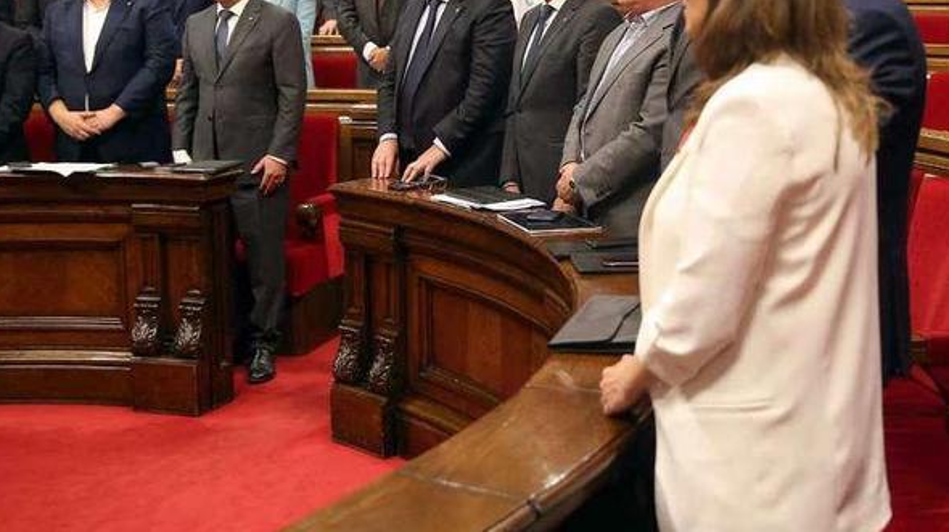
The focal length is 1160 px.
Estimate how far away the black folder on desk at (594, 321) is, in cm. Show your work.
Edges: (549, 341), (635, 344)
Real size: about 11.2 cm
Apparent size = sqrt((635 - 549)^2 + (344 - 341)^2) = 86 px
Distance from the camera = focal length * real size / apparent size = 1160 * 11.2 / 86 = 151.1 cm
